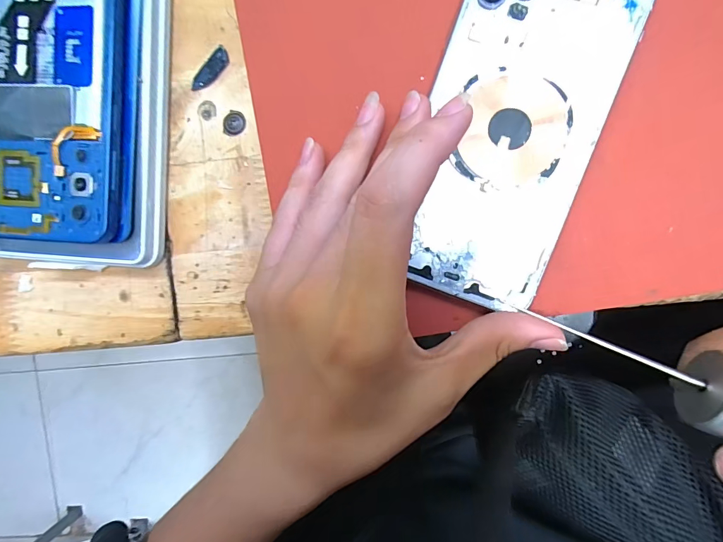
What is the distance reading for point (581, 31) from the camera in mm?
168

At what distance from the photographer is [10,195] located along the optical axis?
20.0cm

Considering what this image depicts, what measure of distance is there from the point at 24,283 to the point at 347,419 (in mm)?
198

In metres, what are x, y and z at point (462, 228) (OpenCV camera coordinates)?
(0.046, -0.019, 0.179)

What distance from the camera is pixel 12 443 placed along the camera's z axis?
1049 millimetres

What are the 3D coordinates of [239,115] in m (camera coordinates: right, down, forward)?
(-0.062, -0.079, 0.200)

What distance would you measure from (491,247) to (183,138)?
164 millimetres

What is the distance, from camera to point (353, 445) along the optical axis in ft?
0.509

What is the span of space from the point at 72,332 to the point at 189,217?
0.094 m

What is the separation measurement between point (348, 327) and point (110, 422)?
1244mm

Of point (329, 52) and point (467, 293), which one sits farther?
point (329, 52)

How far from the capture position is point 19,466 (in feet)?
3.526

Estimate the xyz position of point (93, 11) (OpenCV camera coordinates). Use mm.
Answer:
(-129, -125, 189)

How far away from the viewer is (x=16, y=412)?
3.422 feet

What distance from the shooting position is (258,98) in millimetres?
193

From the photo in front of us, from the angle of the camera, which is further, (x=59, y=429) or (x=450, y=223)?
(x=59, y=429)

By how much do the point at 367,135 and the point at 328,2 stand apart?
0.086 metres

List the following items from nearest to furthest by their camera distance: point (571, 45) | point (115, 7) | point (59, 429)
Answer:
point (571, 45) → point (115, 7) → point (59, 429)

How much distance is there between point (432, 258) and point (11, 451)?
1.403 metres

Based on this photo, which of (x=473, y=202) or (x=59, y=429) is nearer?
(x=473, y=202)

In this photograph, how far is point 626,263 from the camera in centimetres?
18.1

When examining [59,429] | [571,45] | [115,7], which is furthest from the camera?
[59,429]

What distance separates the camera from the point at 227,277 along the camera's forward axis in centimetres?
20.6
